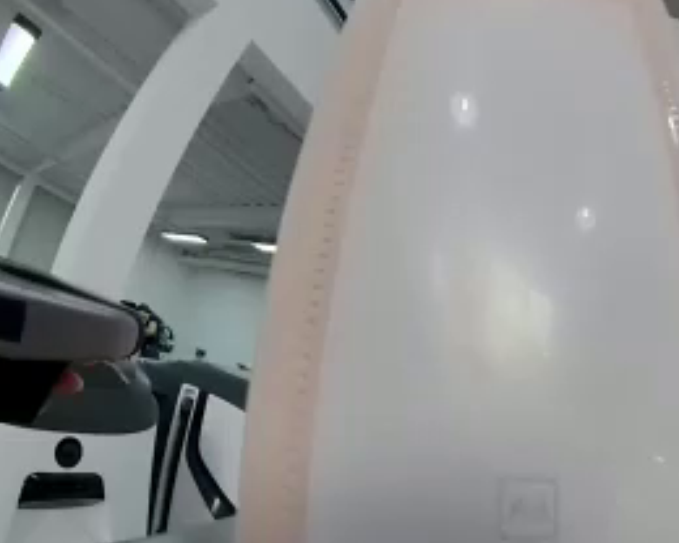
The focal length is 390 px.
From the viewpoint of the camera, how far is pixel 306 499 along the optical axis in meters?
0.064

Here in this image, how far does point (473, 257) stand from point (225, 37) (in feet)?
6.243

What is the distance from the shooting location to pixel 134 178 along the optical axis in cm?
139.8

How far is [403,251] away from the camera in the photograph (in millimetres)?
74

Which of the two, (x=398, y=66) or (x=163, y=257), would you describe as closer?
(x=398, y=66)

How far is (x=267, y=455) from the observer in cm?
6.9

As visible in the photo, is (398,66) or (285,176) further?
(285,176)

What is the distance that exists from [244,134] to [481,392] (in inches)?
113.19

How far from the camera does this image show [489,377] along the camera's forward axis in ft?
0.201

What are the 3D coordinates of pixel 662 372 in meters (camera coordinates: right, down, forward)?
(0.054, 0.017, 0.050)

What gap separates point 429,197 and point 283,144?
9.002ft

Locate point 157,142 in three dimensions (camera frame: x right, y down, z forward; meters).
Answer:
(-0.661, -0.455, 1.461)

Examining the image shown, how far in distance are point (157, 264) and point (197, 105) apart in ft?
17.388

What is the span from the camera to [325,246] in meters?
0.080

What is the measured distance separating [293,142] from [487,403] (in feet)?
8.775

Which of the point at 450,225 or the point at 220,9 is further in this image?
the point at 220,9

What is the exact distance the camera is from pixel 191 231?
6.011 metres

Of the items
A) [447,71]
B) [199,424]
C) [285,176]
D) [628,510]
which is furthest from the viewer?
[285,176]

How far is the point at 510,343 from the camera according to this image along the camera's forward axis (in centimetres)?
6.2

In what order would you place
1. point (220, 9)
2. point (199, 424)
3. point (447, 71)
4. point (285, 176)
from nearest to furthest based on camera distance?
point (447, 71), point (199, 424), point (220, 9), point (285, 176)

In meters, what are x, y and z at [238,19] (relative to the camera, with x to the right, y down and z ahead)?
(-0.488, -1.064, 1.668)

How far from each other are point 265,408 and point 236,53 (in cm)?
191.5

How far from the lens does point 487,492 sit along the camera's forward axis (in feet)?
0.180
